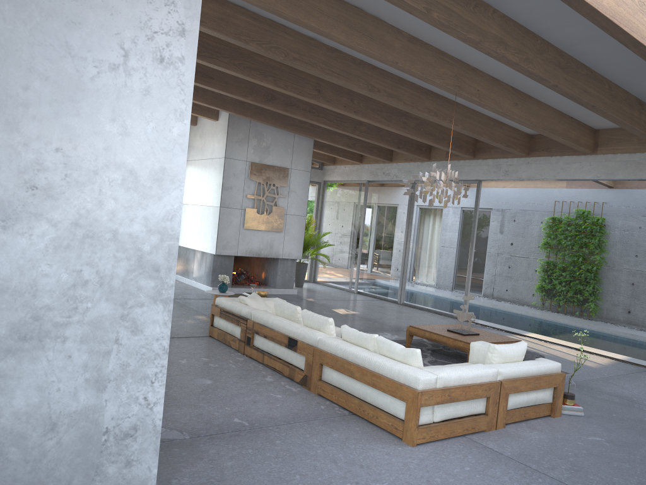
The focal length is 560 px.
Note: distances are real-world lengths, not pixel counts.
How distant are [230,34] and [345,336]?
3.69 metres

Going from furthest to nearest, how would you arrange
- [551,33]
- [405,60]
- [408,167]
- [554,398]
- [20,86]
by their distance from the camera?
1. [408,167]
2. [405,60]
3. [551,33]
4. [554,398]
5. [20,86]

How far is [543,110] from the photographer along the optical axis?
26.2 ft

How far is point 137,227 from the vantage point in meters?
1.98

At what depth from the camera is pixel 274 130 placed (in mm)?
11533

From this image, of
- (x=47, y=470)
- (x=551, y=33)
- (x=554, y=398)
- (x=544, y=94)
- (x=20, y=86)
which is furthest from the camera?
(x=544, y=94)

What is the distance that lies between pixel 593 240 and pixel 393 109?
6478 mm

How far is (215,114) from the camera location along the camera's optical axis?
1127cm

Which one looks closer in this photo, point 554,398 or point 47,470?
point 47,470

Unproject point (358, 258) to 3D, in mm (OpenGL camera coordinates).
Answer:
(847, -389, -13530)

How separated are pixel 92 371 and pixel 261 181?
964 cm

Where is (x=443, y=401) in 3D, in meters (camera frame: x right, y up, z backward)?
(0.94, -1.23, -4.34)

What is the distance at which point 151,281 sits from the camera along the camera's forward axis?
203cm

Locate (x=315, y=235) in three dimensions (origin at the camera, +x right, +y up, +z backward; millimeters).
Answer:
(-196, 180, -13911)

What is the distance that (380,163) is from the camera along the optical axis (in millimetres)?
12994

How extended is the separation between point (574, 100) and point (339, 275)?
8.34m

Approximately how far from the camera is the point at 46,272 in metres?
1.83

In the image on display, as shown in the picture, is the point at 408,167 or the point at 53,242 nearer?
the point at 53,242

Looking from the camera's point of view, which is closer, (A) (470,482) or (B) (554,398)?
(A) (470,482)

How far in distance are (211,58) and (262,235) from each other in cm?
469

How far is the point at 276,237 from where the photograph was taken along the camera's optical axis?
1179 cm

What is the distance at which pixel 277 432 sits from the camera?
4.20 metres

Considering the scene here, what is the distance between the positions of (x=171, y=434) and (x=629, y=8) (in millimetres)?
4960
